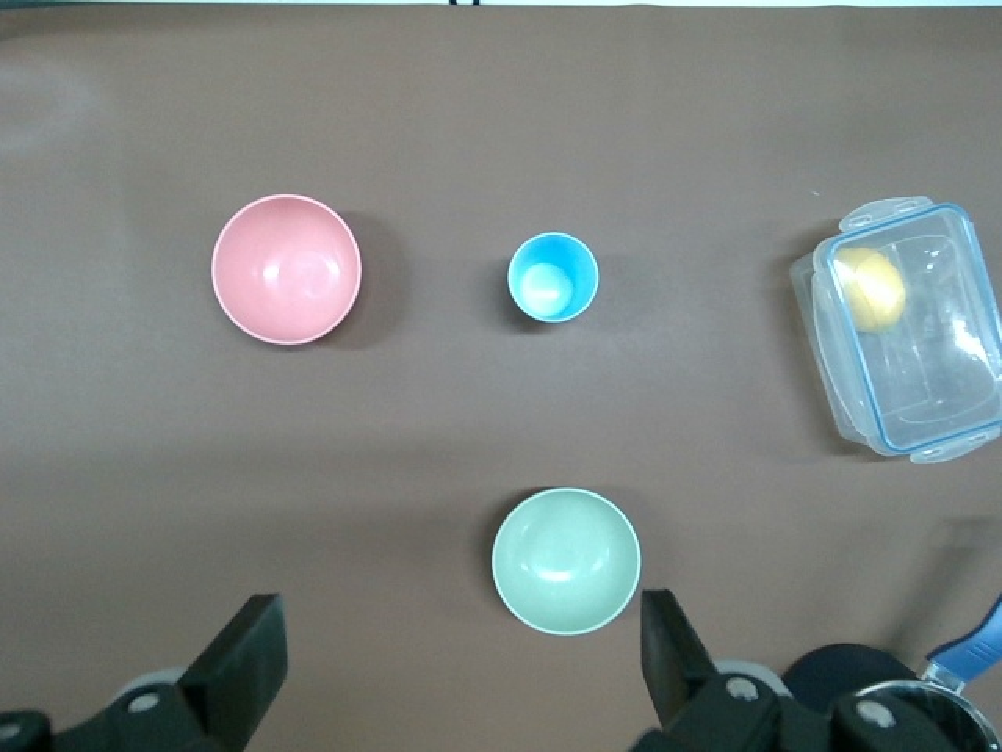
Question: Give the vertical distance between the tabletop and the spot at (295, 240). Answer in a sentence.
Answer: It's 18 mm up.

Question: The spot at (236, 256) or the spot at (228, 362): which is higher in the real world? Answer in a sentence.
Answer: It's the spot at (236, 256).

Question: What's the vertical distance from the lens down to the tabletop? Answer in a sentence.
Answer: The camera is at 597 mm.

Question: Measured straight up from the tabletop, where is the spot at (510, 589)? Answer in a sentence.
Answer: Its height is 34 mm.

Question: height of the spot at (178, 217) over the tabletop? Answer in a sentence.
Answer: It's 0 mm up.

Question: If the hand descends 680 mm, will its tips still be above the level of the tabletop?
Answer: No.

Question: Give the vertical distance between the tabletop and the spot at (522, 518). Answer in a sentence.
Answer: Its height is 19 mm.

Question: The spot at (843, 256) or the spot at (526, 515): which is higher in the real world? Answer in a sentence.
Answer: It's the spot at (843, 256).

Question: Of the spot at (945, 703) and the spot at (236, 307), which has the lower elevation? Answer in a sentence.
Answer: It's the spot at (236, 307).

